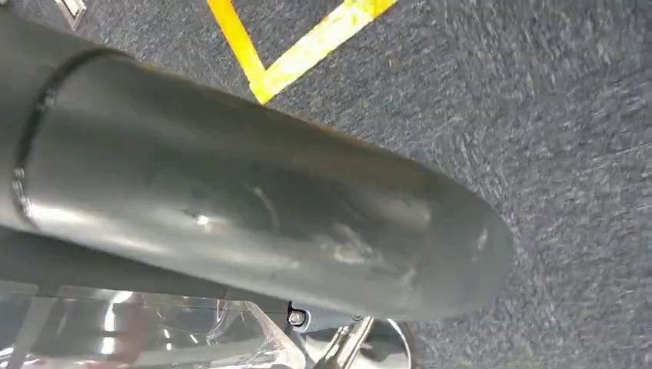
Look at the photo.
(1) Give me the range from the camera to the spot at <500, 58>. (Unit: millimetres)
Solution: It's 586 millimetres away.
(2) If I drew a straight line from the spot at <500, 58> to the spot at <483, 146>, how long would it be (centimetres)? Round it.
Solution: About 16 centimetres, straight-line.
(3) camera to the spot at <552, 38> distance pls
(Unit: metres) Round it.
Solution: Maybe 0.54 metres.
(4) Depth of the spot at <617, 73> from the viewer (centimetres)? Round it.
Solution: 52 centimetres, roughly.
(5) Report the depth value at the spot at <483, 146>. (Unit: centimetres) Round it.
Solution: About 64 centimetres.
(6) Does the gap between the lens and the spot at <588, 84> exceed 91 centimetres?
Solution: no
